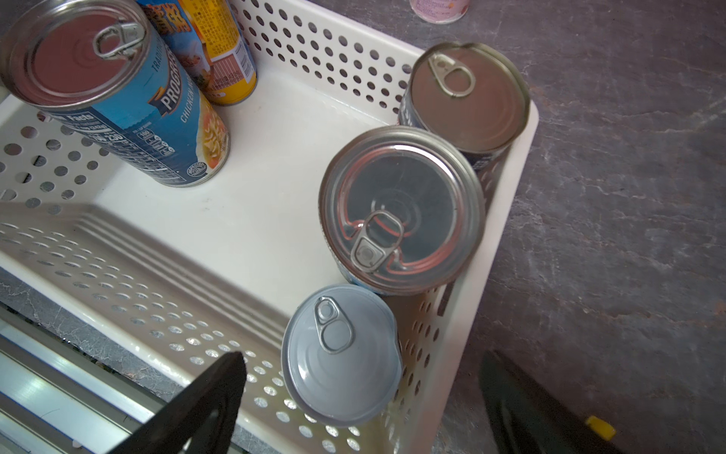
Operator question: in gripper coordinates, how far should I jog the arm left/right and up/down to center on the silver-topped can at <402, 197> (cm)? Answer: 2.2 cm to the right, 3.8 cm up
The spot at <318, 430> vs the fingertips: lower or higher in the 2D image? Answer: lower
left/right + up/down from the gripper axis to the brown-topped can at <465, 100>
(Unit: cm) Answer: 6.3 cm to the right, 8.1 cm up
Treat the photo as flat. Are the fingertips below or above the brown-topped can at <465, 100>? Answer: below
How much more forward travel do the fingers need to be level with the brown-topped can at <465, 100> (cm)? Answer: 10.7 cm
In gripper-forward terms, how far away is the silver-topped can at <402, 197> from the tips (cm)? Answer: 6.5 cm
